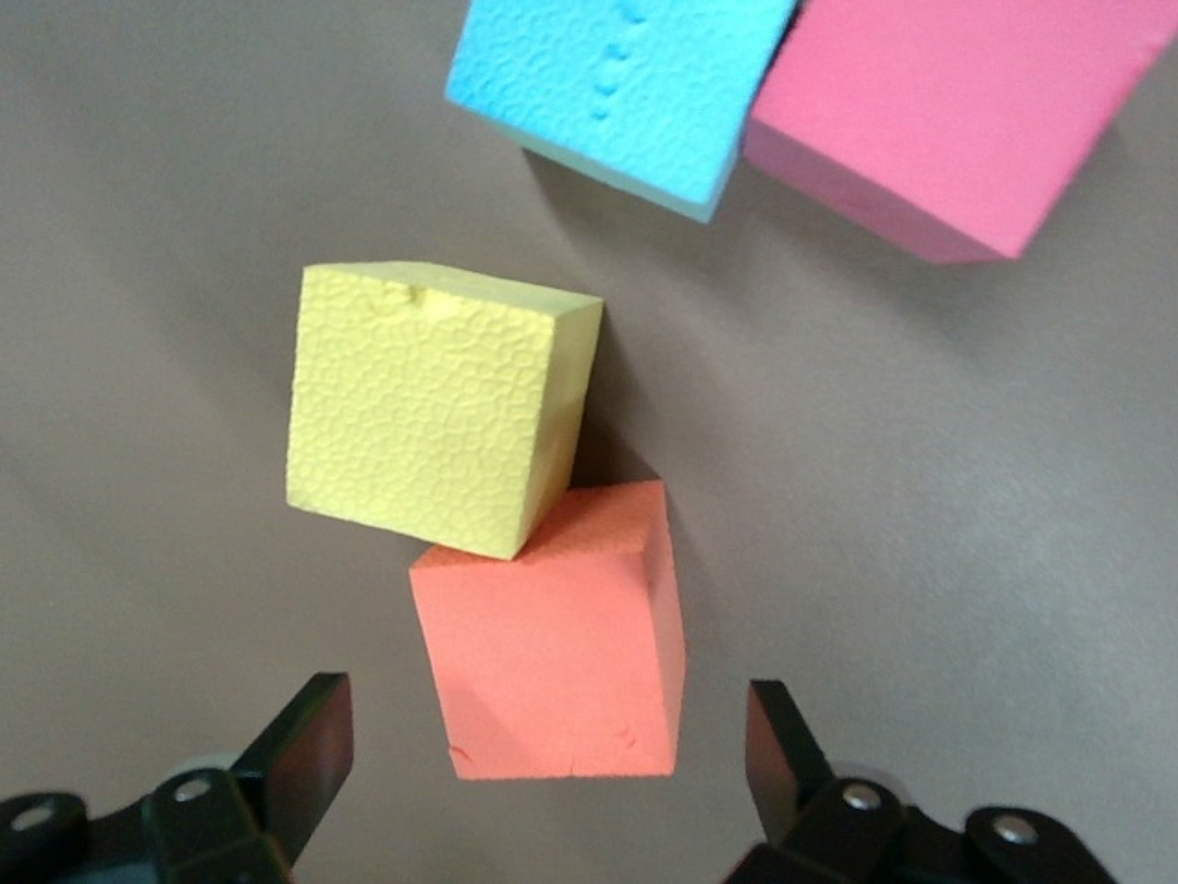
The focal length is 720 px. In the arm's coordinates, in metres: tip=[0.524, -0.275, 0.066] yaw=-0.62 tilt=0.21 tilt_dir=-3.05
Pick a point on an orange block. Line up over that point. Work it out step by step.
Orange block: pixel (549, 638)
Spot straight below the gripper: (562, 685)
Offset right in the picture ≈ -0.003 m
Offset up in the picture ≈ 0.013 m
Picture right, in the arm's axes = (cos(yaw), sin(yaw)) = (cos(-0.62), sin(-0.62)) = (0.814, -0.581)
Picture up, in the arm's axes = (-sin(yaw), cos(yaw)) = (0.581, 0.814)
Move = offset right × picture right + offset up × picture up = -0.003 × (0.814, -0.581) + 0.013 × (0.581, 0.814) = (0.005, 0.012) m
Goal = tip + move = (0.524, -0.275) + (0.005, 0.012) = (0.529, -0.263) m
Distance to move = √(0.005² + 0.012²) = 0.013 m
Lined up before the move (within 0.02 m)? 0.013 < 0.02, so yes
